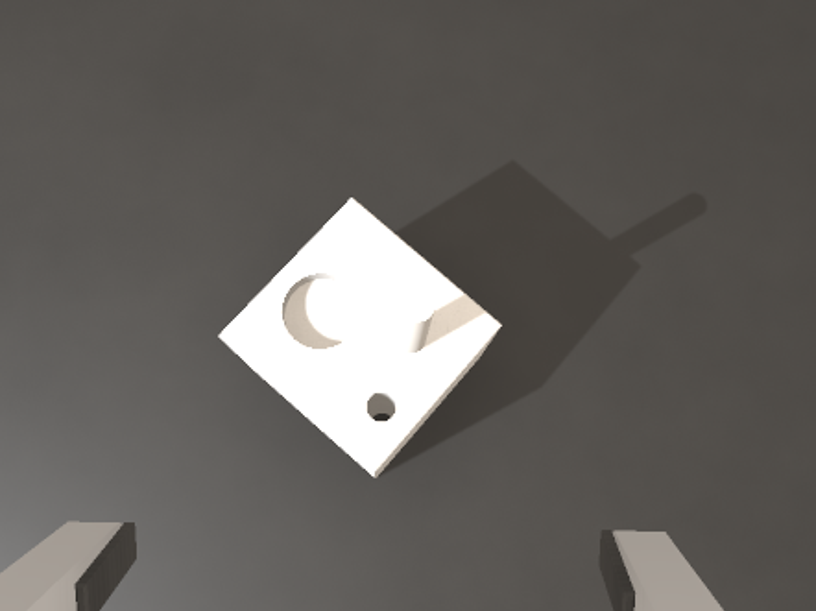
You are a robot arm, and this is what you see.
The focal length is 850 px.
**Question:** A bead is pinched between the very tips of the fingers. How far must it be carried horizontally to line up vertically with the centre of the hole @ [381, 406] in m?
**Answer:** 0.034 meters

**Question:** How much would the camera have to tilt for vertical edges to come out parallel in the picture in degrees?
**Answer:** 77°

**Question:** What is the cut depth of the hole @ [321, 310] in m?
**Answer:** 0.008 meters

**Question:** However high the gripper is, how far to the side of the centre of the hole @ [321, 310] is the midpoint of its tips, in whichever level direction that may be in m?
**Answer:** 0.067 meters

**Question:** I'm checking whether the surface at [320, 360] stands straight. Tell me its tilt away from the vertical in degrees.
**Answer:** 90°

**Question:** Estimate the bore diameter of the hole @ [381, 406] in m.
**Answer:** 0.010 meters

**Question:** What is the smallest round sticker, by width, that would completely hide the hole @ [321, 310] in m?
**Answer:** 0.025 meters

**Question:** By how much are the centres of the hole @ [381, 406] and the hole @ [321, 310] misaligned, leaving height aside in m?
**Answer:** 0.037 meters

